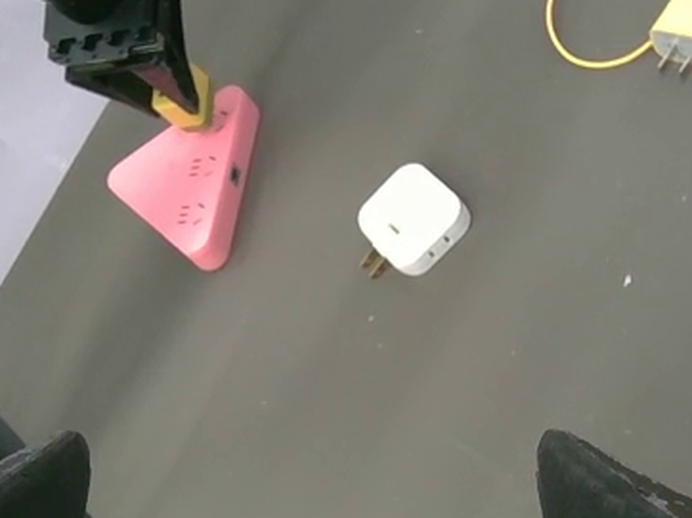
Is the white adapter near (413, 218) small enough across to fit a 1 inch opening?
No
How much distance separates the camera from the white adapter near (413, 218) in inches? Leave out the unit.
18.3
